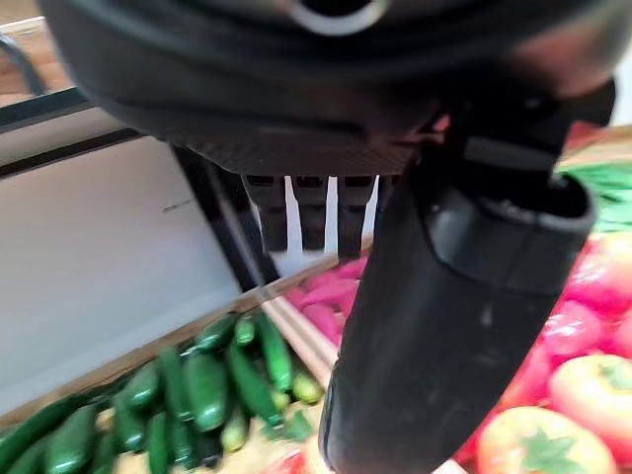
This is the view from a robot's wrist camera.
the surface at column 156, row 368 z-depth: 44.1 cm
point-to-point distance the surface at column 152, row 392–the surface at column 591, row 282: 53.1 cm
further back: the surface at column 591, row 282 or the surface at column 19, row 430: the surface at column 19, row 430
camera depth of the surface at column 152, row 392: 40.7 cm
